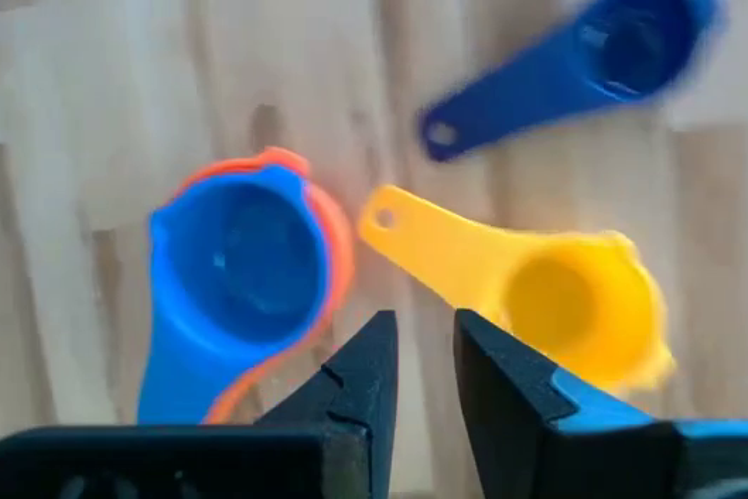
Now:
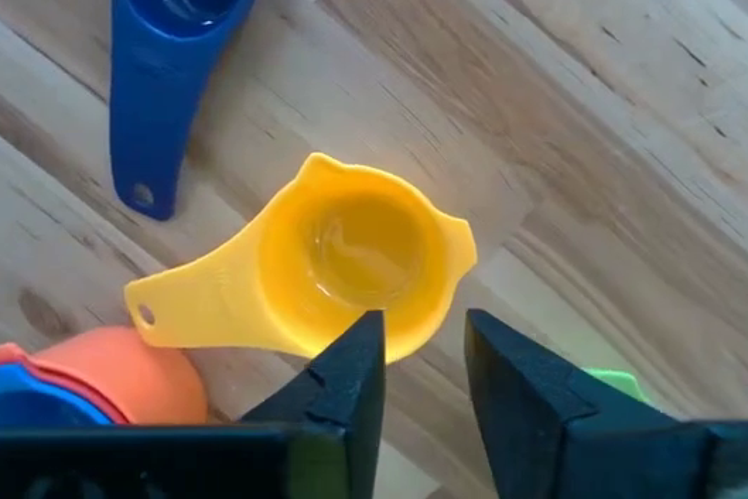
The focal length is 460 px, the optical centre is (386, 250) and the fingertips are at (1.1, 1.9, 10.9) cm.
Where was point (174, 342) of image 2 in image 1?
[392, 256]
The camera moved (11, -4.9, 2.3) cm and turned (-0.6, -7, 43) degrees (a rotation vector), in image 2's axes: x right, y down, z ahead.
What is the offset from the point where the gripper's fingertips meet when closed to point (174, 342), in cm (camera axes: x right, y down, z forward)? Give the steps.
In image 1: (392, 256)
Lens distortion: small
Corrected for the turn = (392, 256) rotated by (0.6, 7, -43) degrees = (444, 226)
Shift in x = 444 - 174 = 270 px
Pixels from centre = 444 - 386 = 58 px
Depth = (focal length * move right - pixels from centre * move ahead) / shift = (460 * 11 - 58 * 2.3) / 270 = (5060 - 133.4) / 270 = 4926.6 / 270 = 18.2 cm
Right of the camera = (x - centre x) * depth / focal length = (174 - 386) * 18.2 / 460 = -8.4 cm
Down from the camera = (y - centre y) * depth / focal length = (342 - 250) * 18.2 / 460 = 3.6 cm
Offset = (right, down, depth) - fingertips = (-8.4, 3.6, 18.2) - (1.1, 1.9, 10.9) = (-9.5, 1.7, 7.3) cm
Would closing now pinch that exact spot? no
